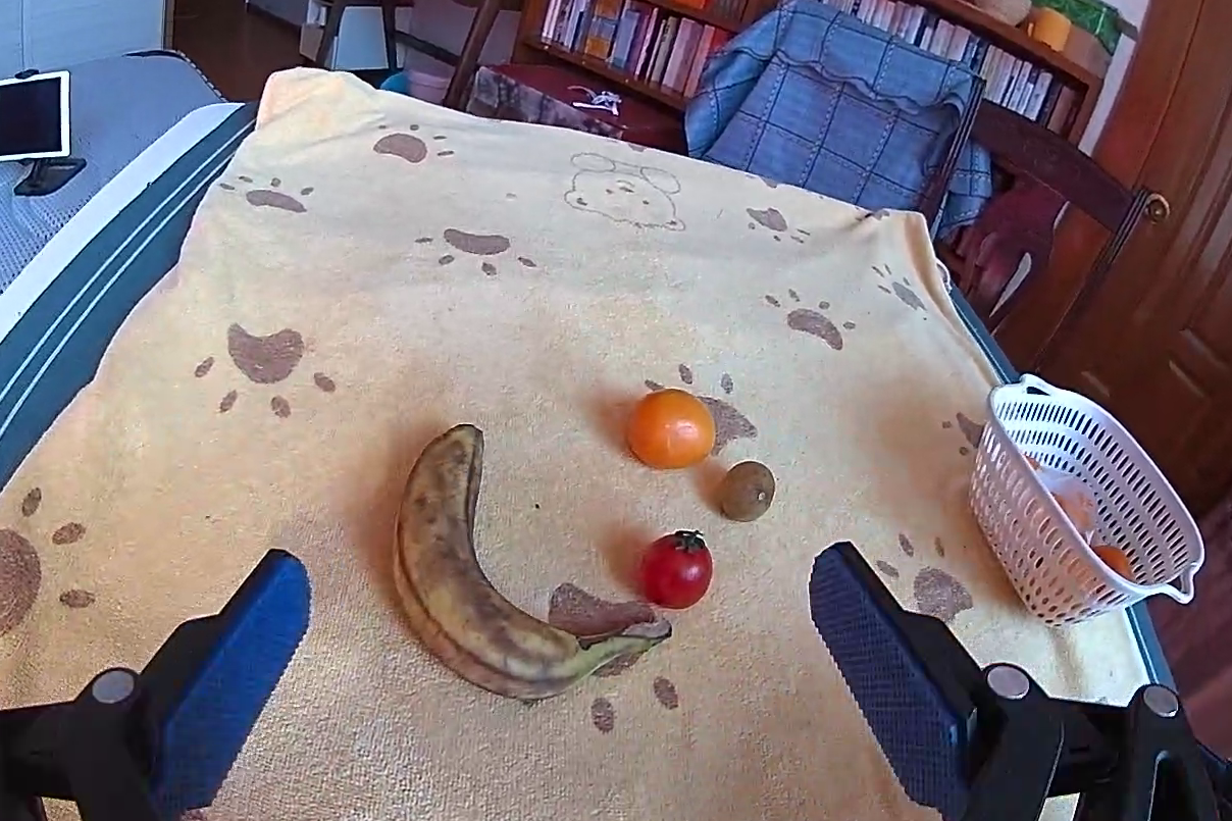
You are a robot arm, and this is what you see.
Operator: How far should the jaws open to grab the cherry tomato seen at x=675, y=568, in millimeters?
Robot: 30 mm
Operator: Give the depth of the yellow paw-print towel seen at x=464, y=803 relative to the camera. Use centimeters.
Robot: 16.4 cm
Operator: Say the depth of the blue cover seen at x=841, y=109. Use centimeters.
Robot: 109.3 cm
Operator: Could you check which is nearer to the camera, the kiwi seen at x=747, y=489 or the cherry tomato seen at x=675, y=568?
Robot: the cherry tomato
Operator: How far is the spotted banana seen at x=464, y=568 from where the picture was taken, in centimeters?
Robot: 20.5 cm
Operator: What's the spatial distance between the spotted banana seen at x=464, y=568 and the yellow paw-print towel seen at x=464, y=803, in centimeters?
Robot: 8.1 cm
